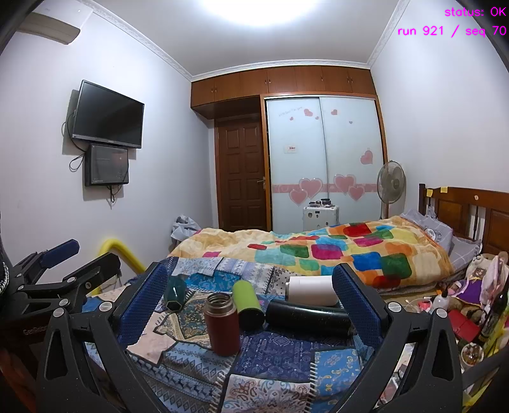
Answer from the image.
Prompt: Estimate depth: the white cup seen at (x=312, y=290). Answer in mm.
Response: 437 millimeters.

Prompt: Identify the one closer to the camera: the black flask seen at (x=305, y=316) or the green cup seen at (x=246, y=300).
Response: The black flask.

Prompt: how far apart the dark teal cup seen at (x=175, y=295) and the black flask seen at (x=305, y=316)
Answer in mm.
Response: 336 millimeters.

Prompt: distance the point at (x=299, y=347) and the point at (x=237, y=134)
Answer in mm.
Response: 3133 millimeters.

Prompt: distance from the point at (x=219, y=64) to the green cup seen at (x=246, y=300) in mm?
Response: 2801 millimeters.

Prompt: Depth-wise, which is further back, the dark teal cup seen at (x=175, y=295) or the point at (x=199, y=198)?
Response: The point at (x=199, y=198).

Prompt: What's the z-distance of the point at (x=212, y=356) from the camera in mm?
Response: 298 millimeters.

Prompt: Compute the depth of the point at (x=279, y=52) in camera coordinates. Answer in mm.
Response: 1839 millimeters.

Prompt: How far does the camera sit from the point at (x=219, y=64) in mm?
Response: 2104 millimeters.

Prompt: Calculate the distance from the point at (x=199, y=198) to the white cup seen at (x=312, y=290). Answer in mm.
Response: 2551 millimeters.

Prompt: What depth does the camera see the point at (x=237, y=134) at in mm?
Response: 3037 millimeters.

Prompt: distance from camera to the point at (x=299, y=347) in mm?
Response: 316 millimeters.

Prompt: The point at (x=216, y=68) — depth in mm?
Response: 2209 millimeters.

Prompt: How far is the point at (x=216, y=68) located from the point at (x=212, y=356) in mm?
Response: 3005 millimeters.

